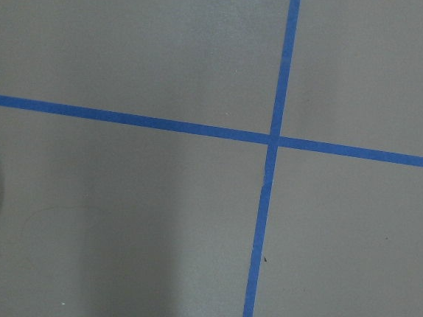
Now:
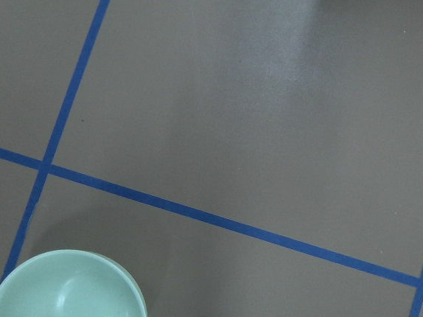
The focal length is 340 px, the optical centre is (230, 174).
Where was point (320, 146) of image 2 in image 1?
[147, 11]
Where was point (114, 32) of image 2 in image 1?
out of view
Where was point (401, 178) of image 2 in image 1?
[237, 33]
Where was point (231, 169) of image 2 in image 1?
[55, 50]
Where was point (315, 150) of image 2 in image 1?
[142, 17]
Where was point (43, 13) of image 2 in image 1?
out of view
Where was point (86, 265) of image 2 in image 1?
out of view
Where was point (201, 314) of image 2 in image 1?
[52, 204]
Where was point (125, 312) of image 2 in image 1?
out of view
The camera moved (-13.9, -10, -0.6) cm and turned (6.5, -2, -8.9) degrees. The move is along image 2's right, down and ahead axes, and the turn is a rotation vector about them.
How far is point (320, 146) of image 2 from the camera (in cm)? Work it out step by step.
Same point in image 1: (147, 11)
Lens distortion: small
With the camera's turn undone = (147, 11) rotated by (-6.5, 2, 8.9) degrees = (185, 48)
Parallax in x = 185 - 320 = -135 px
Pixels from centre = 185 - 230 = -45 px
Depth = (focal length × move right - pixels from centre × move ahead) / parallax = (340 × (-13.9) - (-45) × (-0.6)) / (-135) = (-4726 - 27) / (-135) = -4753 / (-135) = 35.2 cm
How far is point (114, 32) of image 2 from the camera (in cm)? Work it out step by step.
Same point in image 1: out of view, so can't triangulate
Estimated depth ≈ 35.4 cm
